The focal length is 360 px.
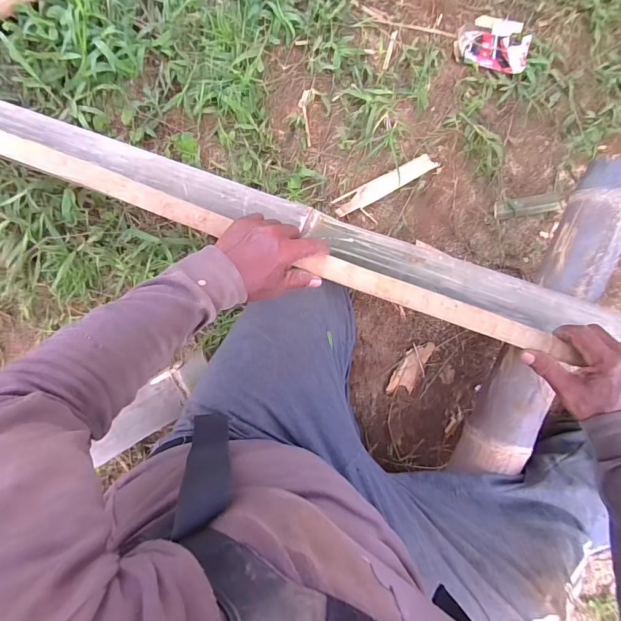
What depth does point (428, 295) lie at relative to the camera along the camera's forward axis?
0.450 m

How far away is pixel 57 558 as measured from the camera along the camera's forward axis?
0.153 m

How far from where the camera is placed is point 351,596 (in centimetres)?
20.6

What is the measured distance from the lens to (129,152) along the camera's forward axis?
0.528m

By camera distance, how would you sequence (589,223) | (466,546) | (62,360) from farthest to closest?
1. (589,223)
2. (466,546)
3. (62,360)

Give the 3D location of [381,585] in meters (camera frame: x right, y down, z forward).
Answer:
(0.045, 0.174, 0.235)

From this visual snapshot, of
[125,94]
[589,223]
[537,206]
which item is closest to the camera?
[589,223]

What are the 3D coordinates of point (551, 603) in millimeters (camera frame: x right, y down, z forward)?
(314, 382, 486)

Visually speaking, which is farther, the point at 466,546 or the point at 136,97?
the point at 136,97

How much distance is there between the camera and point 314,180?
2.253ft

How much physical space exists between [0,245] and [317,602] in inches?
29.72

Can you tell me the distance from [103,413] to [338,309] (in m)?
0.352

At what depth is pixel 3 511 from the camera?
165 millimetres

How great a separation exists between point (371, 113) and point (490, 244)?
0.340m

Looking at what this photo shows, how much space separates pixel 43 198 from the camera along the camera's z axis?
2.086ft

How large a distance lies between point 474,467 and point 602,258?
38.1 cm

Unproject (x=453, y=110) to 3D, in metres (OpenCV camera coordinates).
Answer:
(0.280, -0.392, 0.709)

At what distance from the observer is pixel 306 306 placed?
0.536 metres

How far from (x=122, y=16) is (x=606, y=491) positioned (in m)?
0.981

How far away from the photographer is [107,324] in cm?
30.3

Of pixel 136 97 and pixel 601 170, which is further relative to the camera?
pixel 136 97

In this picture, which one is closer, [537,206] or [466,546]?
[466,546]

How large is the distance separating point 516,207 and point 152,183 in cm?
66.4
